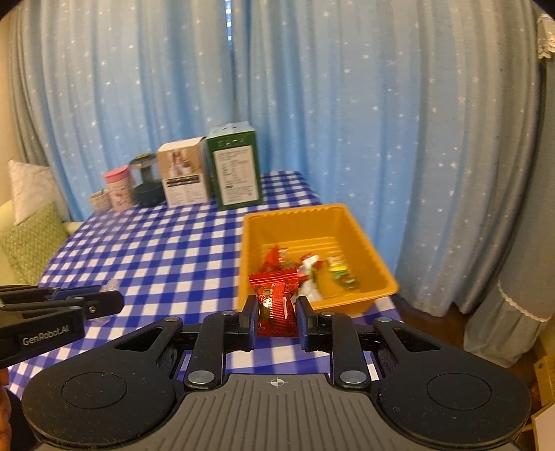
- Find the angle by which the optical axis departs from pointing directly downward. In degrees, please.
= 59
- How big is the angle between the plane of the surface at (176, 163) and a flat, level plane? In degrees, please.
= 87
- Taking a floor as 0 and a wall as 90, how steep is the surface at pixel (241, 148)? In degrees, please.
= 87
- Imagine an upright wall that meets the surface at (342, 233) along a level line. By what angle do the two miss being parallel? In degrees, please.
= 14
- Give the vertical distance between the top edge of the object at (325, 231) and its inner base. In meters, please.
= 0.066
